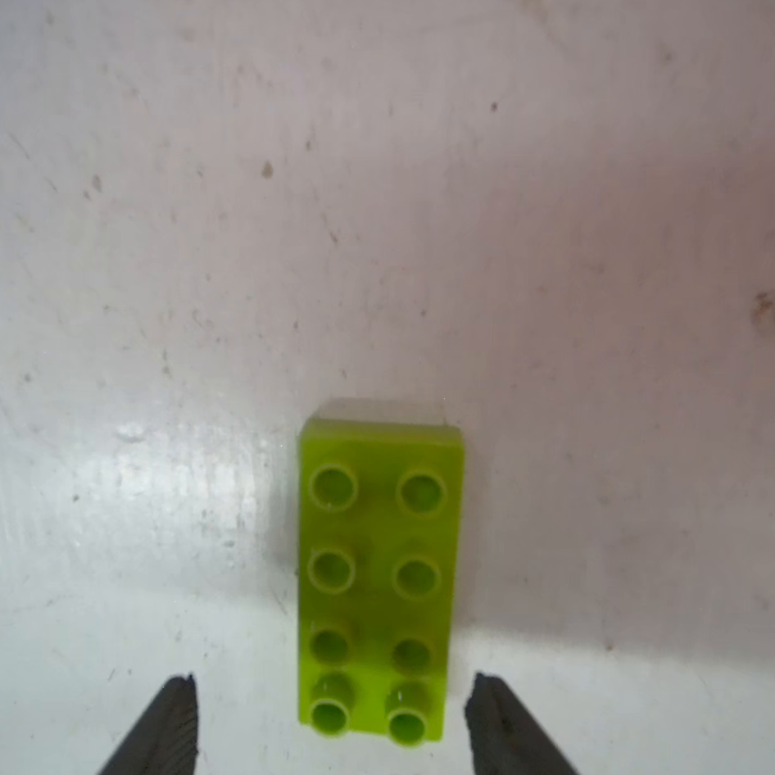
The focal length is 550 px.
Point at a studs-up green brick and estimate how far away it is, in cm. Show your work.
Location: (377, 473)
Endpoints: (300, 578), (453, 587)
Span in pixels = sqrt((453 - 300)^2 + (587 - 578)^2) = 153 px
Physical span ≈ 3.0 cm
Depth = focal length * physical span / span in pixels = 550 * 3.0 / 153 = 10.8 cm
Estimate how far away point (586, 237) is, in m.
0.098
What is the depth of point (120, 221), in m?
0.108
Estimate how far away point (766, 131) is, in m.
0.091
